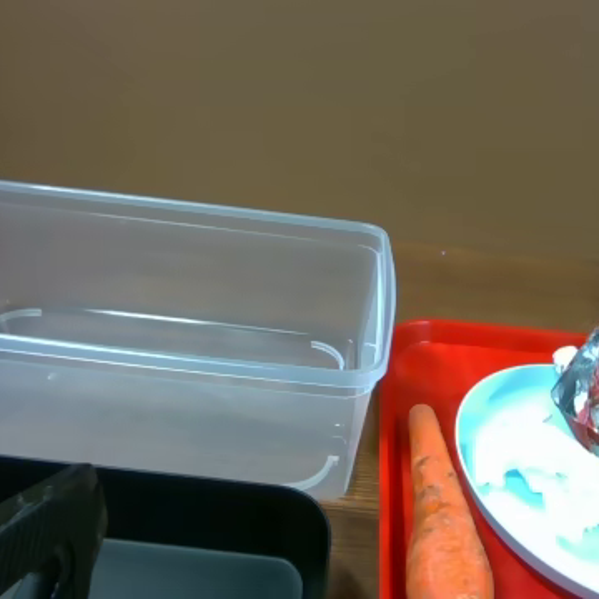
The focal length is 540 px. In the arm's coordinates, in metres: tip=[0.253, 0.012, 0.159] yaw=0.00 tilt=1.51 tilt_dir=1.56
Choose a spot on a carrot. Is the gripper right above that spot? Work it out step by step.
Carrot: at (448, 571)
Where the gripper would land: below the picture
Offset right in the picture: about 0.050 m
Offset up in the picture: about 0.075 m
Picture right, in the arm's axes = (cos(yaw), sin(yaw)) = (cos(0.00), sin(0.00)) = (1.000, 0.000)
Picture up, in the arm's axes = (-sin(yaw), cos(yaw)) = (0.000, 1.000)
Move = offset right * picture right + offset up * picture up = 0.050 * (1.000, 0.000) + 0.075 * (0.000, 1.000) = (0.050, 0.075) m
New position = tip + move = (0.253, 0.012) + (0.050, 0.075) = (0.303, 0.087) m
Length of the move = sqrt(0.050^2 + 0.075^2) = 0.090 m
Lined up (within 0.02 m)? 0.090 >= 0.02, so no
